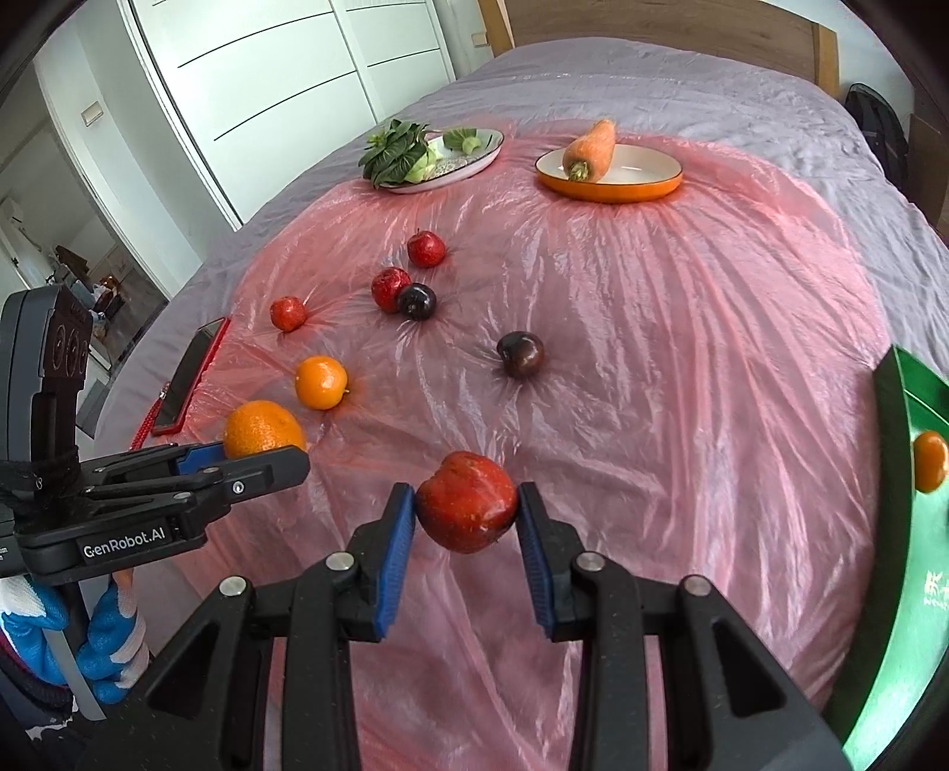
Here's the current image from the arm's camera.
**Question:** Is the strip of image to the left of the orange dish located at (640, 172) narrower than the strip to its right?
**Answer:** no

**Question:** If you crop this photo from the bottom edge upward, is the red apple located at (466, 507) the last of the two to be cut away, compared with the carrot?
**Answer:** no

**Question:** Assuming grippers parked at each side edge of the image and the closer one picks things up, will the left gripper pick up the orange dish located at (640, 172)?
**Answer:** no

